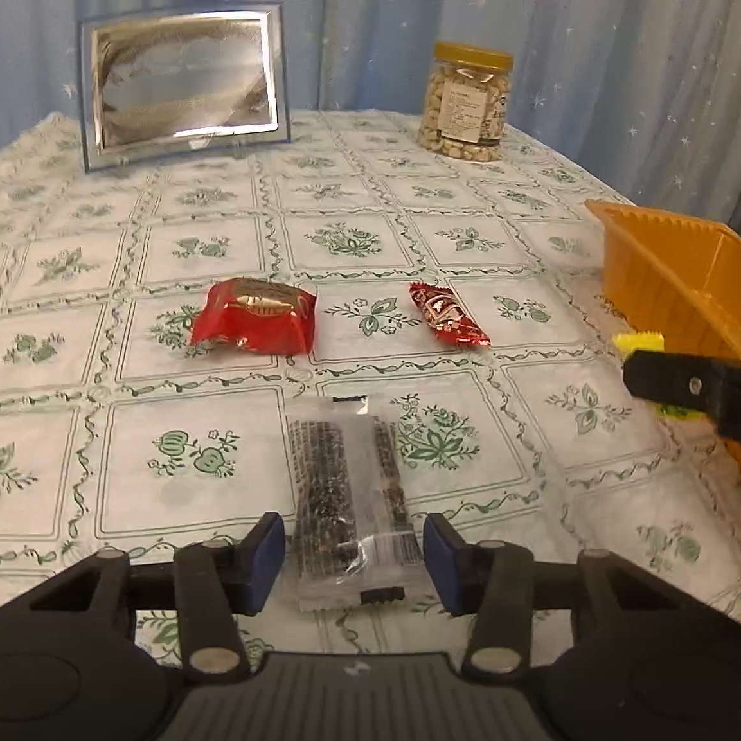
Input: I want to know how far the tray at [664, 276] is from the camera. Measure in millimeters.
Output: 236 mm
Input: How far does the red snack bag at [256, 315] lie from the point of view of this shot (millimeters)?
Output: 229 mm
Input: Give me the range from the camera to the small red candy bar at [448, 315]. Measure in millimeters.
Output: 258 mm
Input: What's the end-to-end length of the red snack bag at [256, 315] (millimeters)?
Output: 59 mm
